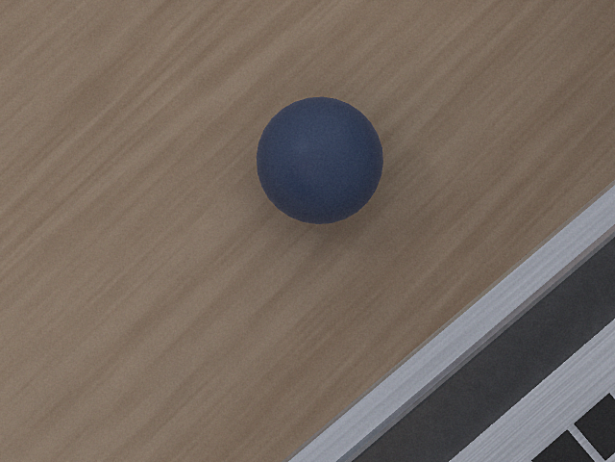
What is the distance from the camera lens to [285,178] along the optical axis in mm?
474

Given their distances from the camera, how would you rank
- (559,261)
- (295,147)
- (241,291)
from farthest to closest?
(241,291)
(295,147)
(559,261)

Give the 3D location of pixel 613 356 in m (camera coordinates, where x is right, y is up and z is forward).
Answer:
(0.104, -0.042, 0.494)

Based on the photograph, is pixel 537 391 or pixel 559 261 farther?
pixel 537 391

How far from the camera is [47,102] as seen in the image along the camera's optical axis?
1.685ft

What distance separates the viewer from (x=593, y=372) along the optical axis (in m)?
0.493

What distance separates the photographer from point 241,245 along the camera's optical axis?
508 mm

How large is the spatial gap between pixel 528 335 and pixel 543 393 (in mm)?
162

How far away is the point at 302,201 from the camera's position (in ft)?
1.564

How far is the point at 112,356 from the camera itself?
50.1 centimetres

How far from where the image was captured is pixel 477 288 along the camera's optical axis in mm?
508

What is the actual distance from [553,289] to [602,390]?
20.3cm

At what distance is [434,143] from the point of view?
20.30 inches

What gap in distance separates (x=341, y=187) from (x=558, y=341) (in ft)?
0.333

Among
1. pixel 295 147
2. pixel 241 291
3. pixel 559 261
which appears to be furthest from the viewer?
pixel 241 291

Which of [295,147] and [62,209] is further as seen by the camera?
[62,209]

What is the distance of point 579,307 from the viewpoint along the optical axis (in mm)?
368

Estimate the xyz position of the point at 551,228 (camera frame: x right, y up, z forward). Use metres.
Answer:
(0.086, 0.001, 0.512)

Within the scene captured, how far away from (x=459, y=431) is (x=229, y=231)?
0.131 metres

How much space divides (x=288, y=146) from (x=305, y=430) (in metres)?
0.099

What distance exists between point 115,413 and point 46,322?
0.039 m

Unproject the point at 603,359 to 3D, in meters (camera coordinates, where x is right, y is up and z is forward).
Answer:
(0.100, -0.043, 0.494)
